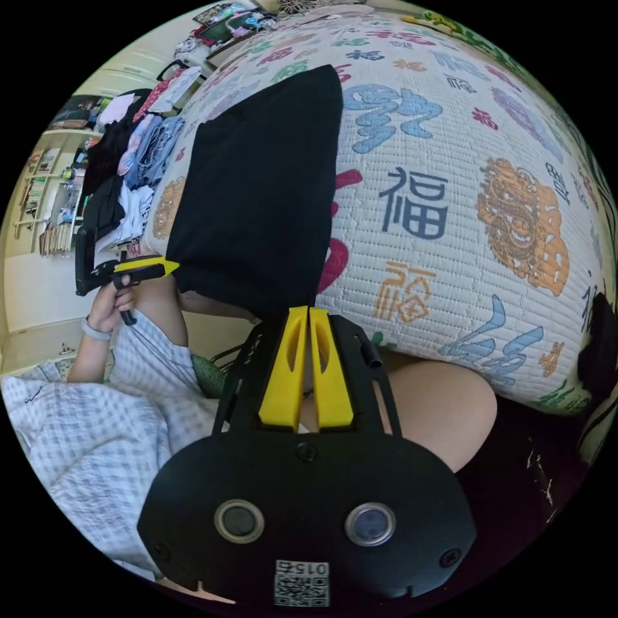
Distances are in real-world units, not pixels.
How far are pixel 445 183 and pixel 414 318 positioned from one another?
15.1 centimetres

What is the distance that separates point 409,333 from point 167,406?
0.327 m

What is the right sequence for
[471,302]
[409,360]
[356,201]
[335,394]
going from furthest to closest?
[409,360]
[356,201]
[471,302]
[335,394]

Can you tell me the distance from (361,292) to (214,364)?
1.005 feet

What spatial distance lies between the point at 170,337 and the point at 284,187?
1.123 ft

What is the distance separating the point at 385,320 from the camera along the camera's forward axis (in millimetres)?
181

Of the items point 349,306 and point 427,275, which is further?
point 349,306

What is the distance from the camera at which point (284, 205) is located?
0.179 m

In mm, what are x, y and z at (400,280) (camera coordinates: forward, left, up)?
(162, -88, 33)

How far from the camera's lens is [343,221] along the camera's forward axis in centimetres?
17.8

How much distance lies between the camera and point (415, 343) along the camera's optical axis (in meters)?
0.177

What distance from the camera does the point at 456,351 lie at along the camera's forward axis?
155 millimetres

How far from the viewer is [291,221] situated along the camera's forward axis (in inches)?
7.18

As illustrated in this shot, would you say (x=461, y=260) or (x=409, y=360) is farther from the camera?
(x=409, y=360)

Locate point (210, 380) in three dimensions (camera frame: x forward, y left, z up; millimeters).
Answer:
(299, 189, -125)

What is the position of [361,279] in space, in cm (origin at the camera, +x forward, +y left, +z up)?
(17.9, -5.2, 3.5)

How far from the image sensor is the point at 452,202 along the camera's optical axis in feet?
0.423

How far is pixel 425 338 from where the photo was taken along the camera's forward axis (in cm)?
16.8

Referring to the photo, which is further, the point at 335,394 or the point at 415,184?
the point at 415,184

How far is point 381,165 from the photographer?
0.151 metres

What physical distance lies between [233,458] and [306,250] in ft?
0.615

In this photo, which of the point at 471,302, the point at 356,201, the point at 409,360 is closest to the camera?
the point at 471,302
